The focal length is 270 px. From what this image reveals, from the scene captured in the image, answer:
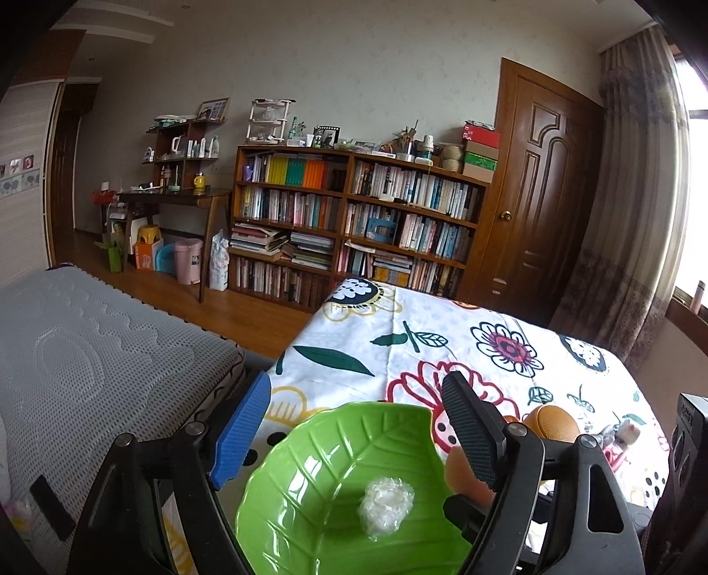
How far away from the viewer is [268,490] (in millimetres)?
156

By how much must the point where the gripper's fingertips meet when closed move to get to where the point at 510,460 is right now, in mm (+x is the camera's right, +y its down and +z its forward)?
(47, 14, -69)

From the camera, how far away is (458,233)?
1519mm

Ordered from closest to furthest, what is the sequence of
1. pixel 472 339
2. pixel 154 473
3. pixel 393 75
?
pixel 154 473
pixel 472 339
pixel 393 75

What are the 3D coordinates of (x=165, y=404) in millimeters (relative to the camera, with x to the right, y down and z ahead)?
(-479, 264, 529)

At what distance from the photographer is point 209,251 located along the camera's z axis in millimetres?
1725

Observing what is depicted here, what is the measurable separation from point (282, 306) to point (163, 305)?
0.887 metres

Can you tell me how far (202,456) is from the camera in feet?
0.214

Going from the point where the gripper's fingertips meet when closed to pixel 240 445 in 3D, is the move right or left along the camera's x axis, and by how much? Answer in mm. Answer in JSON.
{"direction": "left", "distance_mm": 41}

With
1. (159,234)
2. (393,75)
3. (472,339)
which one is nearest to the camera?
(472,339)

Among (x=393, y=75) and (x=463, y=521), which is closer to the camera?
(x=463, y=521)

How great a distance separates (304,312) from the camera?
1848 mm

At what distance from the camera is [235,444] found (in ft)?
0.258

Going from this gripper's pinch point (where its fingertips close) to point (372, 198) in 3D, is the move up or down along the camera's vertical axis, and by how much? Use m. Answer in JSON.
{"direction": "up", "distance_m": 0.621}

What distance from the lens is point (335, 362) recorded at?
34.5cm

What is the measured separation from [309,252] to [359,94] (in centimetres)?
113.1

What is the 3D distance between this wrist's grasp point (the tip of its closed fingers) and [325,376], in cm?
20.1

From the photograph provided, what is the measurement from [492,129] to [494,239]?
729 mm

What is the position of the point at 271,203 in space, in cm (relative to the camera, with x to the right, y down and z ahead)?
(-56.0, -65.0, 169.6)

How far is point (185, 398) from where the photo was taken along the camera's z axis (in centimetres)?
57.0

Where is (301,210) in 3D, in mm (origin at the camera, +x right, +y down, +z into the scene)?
(-350, -576, 1676)

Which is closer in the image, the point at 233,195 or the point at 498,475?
the point at 498,475

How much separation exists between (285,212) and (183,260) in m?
0.912

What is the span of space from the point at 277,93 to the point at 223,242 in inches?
45.69

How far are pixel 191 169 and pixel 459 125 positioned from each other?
201.4 cm

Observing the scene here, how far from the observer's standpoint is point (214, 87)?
1.512 metres
